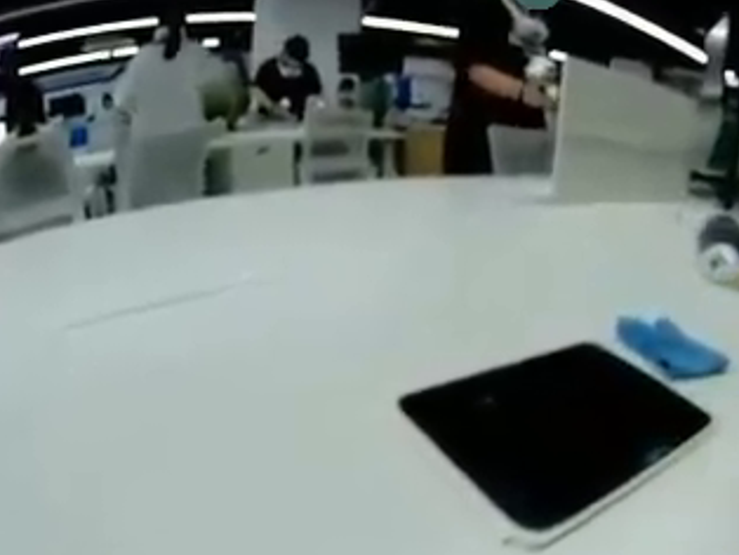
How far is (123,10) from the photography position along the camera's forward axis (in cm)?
509.7

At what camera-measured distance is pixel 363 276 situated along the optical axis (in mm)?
636

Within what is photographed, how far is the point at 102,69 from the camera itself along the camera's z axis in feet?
17.265

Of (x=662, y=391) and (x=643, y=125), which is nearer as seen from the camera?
(x=662, y=391)

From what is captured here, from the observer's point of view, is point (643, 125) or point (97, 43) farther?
point (97, 43)

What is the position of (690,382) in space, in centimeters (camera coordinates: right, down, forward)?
(30.9, 8.9, 40.2)

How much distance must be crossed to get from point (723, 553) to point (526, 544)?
13.4 cm

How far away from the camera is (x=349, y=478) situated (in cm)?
29.4

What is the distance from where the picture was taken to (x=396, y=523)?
0.258 m

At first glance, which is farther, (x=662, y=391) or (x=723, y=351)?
(x=723, y=351)

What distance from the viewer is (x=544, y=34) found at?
1.568m

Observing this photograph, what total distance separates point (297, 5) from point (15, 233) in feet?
16.822

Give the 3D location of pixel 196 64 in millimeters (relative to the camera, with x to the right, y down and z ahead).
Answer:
(-873, -1112, 2291)

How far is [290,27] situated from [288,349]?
20.739ft

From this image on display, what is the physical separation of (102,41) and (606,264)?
21.409 ft

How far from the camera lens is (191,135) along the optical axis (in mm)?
2062

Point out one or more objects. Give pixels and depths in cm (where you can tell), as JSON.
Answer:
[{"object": "dark rectangular mirror", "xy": [558, 431]}, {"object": "cloth", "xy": [671, 346], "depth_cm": 44.3}, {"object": "white table", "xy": [201, 403], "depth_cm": 36.8}]

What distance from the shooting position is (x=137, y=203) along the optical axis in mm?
2001
